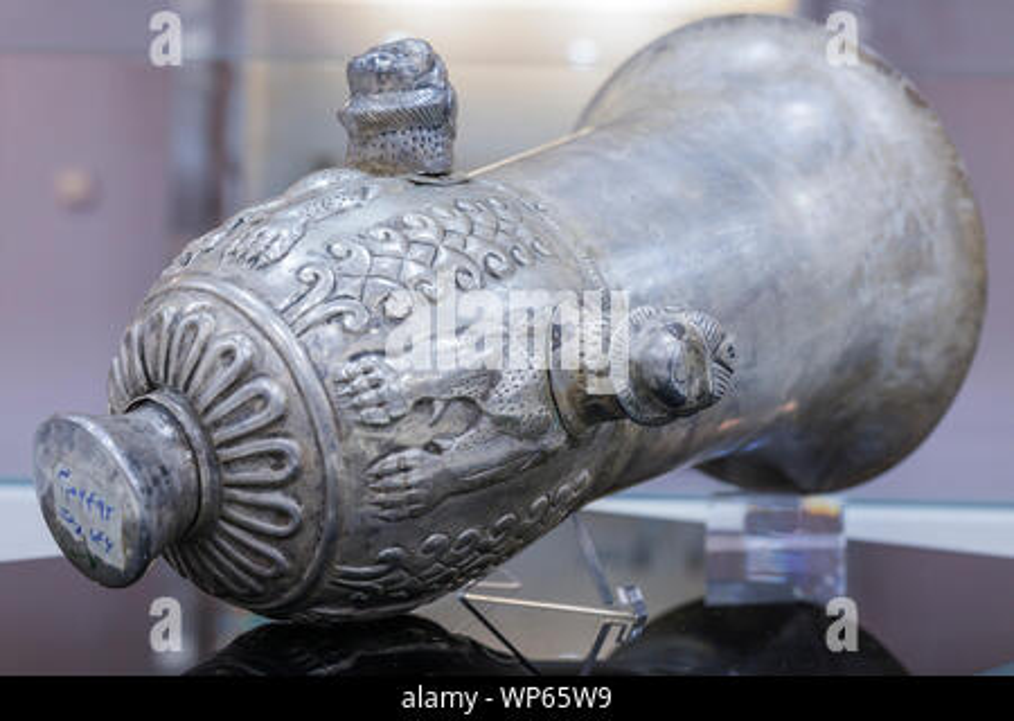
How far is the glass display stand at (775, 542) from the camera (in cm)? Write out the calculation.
Endpoints: (704, 548), (847, 548)
Real size ~ 21.9 cm
Size in the image = 847 - 704 = 143 px
Focal length ~ 1350 px
Depth = focal length * real size / size in the image = 1350 * 21.9 / 143 = 206.7 cm
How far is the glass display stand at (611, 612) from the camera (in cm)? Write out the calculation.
Endpoints: (464, 609), (581, 514)
Real size ~ 20.3 cm
Size in the image = sqrt((581 - 464)**2 + (609 - 514)**2) = 151 px
Depth = focal length * real size / size in the image = 1350 * 20.3 / 151 = 181.5 cm
